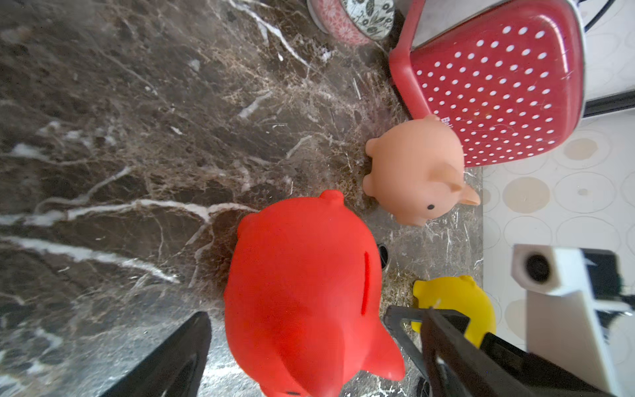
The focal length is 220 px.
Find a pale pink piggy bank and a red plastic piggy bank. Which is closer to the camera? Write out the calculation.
Pale pink piggy bank: at (415, 184), depth ≈ 23.6 cm
Red plastic piggy bank: at (305, 330), depth ≈ 9.7 cm
Comparison: 9.7 < 23.6
Answer: red plastic piggy bank
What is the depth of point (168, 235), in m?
0.151
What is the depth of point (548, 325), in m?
0.155
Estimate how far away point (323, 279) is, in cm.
11.0
